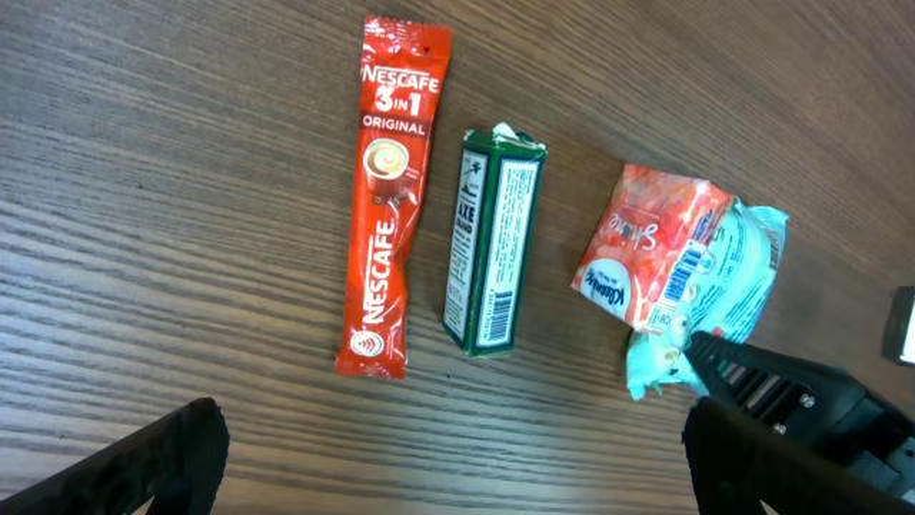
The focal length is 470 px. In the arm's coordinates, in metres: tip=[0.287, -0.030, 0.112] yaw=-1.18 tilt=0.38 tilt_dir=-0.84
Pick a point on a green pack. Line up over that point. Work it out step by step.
Green pack: pixel (489, 236)
Where the gripper would land: (360, 253)
Gap right in the image ≈ 0.049 m
Gap up in the image ≈ 0.010 m
Image right, in the arm's axes = (cos(yaw), sin(yaw)) = (cos(-1.18), sin(-1.18)) = (0.381, -0.925)
Image up, in the arm's axes = (-sin(yaw), cos(yaw)) = (0.925, 0.381)
Move = gap right · image right + gap up · image up = 0.049 · (0.381, -0.925) + 0.010 · (0.925, 0.381) = (0.028, -0.042) m
Target = tip + move = (0.287, -0.030) + (0.028, -0.042) = (0.315, -0.072) m
Length of the move = √(0.028² + (-0.042)²) = 0.050 m
Lined up to begin with (within 0.02 m)? 0.050 ≥ 0.02, so no
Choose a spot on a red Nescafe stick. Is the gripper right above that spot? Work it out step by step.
Red Nescafe stick: pixel (389, 188)
Where the gripper would land: (360, 253)
Gap right in the image ≈ 0.013 m
Gap up in the image ≈ 0.027 m
Image right, in the arm's axes = (cos(yaw), sin(yaw)) = (cos(-1.18), sin(-1.18)) = (0.381, -0.925)
Image up, in the arm's axes = (-sin(yaw), cos(yaw)) = (0.925, 0.381)
Move = gap right · image right + gap up · image up = 0.013 · (0.381, -0.925) + 0.027 · (0.925, 0.381) = (0.030, -0.002) m
Target = tip + move = (0.287, -0.030) + (0.030, -0.002) = (0.317, -0.032) m
Length of the move = √(0.030² + (-0.002)²) = 0.030 m
Lined up (within 0.02 m)? 0.030 ≥ 0.02, so no
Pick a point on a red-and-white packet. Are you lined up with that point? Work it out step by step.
Red-and-white packet: pixel (651, 258)
Where the gripper would land: (360, 253)
Gap right in the image ≈ 0.127 m
Gap up in the image ≈ -0.005 m
Image right, in the arm's axes = (cos(yaw), sin(yaw)) = (cos(-1.18), sin(-1.18)) = (0.381, -0.925)
Image up, in the arm's axes = (-sin(yaw), cos(yaw)) = (0.925, 0.381)
Move = gap right · image right + gap up · image up = 0.127 · (0.381, -0.925) + (-0.005) · (0.925, 0.381) = (0.044, -0.119) m
Target = tip + move = (0.287, -0.030) + (0.044, -0.119) = (0.331, -0.149) m
Length of the move = √(0.044² + (-0.119)²) = 0.127 m
Lined up (within 0.02 m)? 0.127 ≥ 0.02, so no
